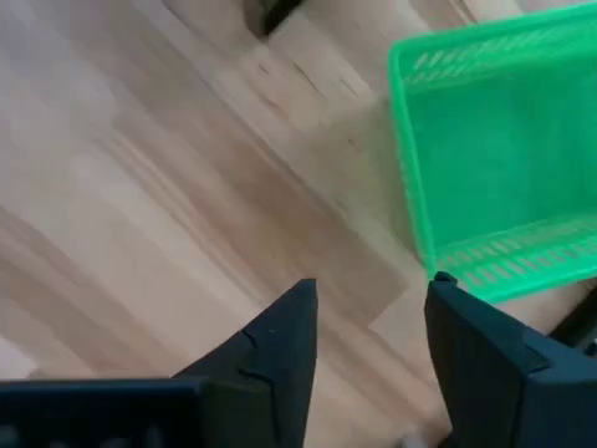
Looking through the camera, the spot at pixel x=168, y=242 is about 216 millimetres away.
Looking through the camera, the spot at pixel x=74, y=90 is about 203 millimetres away.
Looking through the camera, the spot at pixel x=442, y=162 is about 216 millimetres away.
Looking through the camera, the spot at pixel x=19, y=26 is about 198 millimetres away.
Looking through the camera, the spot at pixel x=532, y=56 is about 200 millimetres away.
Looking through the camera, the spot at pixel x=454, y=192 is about 219 millimetres away.
